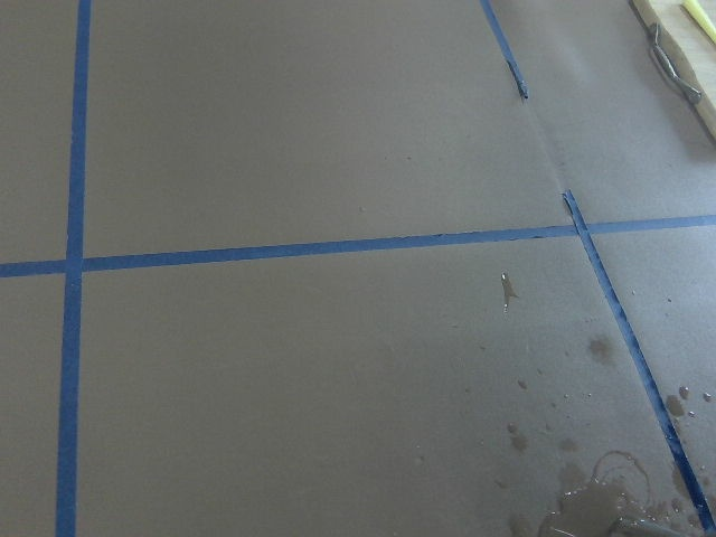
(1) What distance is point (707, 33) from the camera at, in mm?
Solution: Looks like 612 mm.
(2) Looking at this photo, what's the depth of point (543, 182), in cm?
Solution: 47.1 cm, roughly.
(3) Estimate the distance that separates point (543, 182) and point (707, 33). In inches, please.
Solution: 13.8 in or so.
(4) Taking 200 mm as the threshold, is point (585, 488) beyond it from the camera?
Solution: Yes.
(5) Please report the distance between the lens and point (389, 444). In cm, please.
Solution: I'd estimate 33.8 cm.
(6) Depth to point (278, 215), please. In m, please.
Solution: About 0.397 m from the camera.
